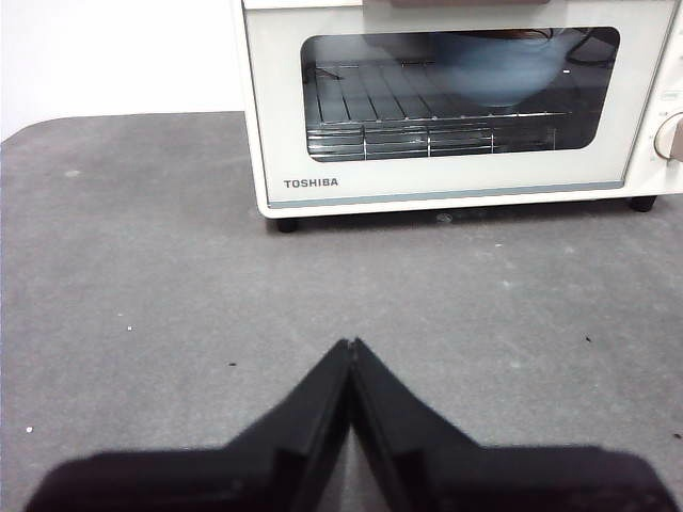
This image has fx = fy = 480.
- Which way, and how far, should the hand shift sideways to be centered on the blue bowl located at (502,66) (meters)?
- My estimate is 0.102m right.
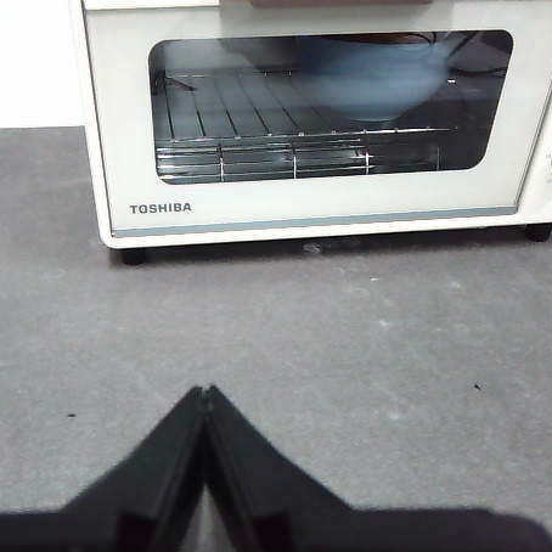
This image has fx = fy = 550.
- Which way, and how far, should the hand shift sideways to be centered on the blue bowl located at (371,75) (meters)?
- My estimate is 0.098m right.
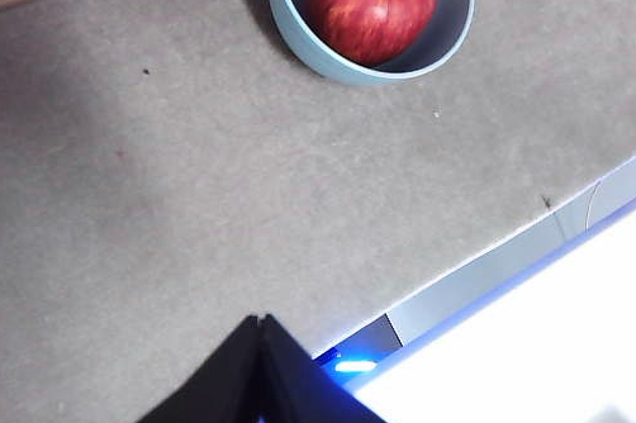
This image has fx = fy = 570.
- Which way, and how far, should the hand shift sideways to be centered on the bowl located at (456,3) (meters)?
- My estimate is 0.109m right.
